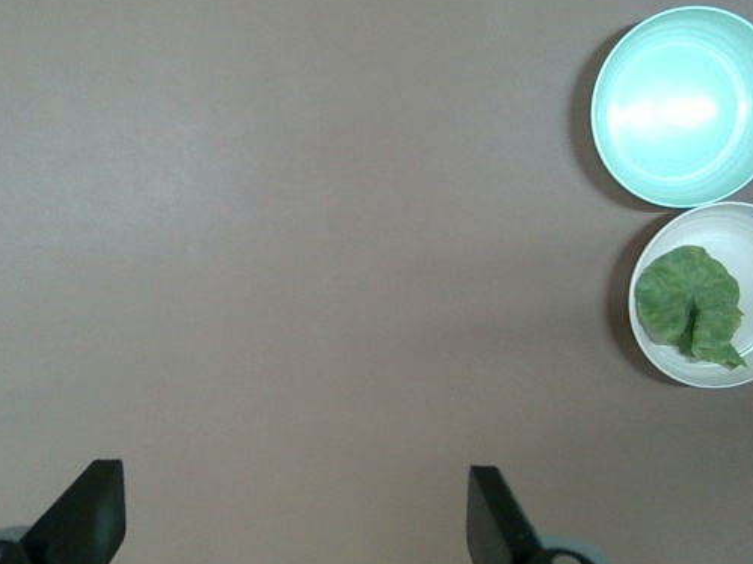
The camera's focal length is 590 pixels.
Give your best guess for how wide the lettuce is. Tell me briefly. Looks like 4.0 inches.
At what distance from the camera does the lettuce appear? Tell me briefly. Around 24.1 inches.
